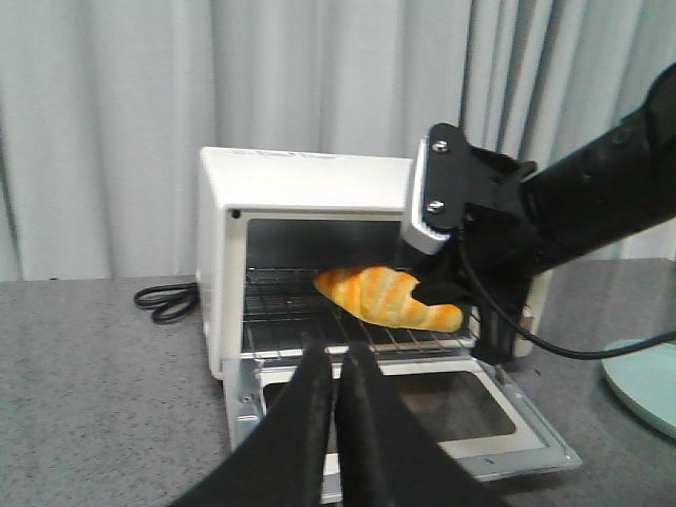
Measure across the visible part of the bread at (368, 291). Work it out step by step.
Physical size ≈ 15.9 cm
Endpoints: (315, 275), (461, 319)
Apparent size = √((461 - 315)² + (319 - 275)²) = 152 px
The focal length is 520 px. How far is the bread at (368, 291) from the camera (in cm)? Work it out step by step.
Distance from the camera = focal length × physical size / apparent size = 520 × 15.9 / 152 = 54.4 cm
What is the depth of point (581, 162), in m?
0.28
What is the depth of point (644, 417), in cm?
53.9
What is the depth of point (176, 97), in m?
0.65
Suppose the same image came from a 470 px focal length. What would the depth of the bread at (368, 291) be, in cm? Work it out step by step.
Distance from the camera = focal length × physical size / apparent size = 470 × 15.9 / 152 = 49.2 cm
